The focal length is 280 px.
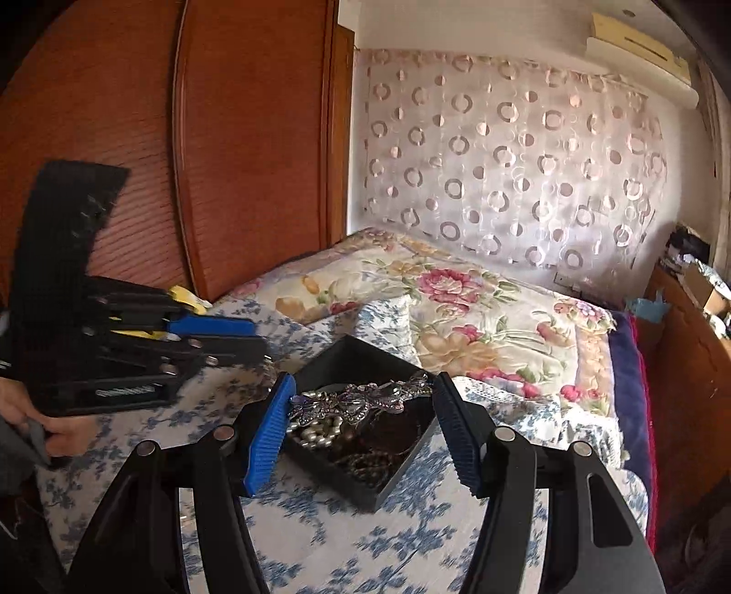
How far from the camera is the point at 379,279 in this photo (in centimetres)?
112.9

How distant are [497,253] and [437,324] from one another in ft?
4.201

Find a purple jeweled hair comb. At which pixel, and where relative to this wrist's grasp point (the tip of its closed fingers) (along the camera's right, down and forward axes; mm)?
(361, 400), offset (-2, 1, -19)

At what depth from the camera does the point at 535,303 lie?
3.320ft

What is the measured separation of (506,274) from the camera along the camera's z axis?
185.8 cm

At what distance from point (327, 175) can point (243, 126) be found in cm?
52.5

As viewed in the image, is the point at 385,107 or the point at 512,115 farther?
the point at 385,107

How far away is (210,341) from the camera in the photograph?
0.448ft

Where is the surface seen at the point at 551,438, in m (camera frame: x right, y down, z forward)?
(0.401, 0.278, 0.456)

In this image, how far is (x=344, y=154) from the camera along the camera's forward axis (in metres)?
2.020

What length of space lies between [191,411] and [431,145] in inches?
80.95

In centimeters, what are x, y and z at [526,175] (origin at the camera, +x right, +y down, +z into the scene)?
(106.5, -87.0, 147.3)

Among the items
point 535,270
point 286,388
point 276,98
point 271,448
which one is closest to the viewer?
point 271,448

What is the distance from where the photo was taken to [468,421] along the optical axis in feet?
0.269

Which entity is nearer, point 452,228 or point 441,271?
point 441,271

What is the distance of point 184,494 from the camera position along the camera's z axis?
0.579 feet

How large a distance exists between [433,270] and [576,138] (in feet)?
4.511

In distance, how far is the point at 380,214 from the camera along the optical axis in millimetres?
2220
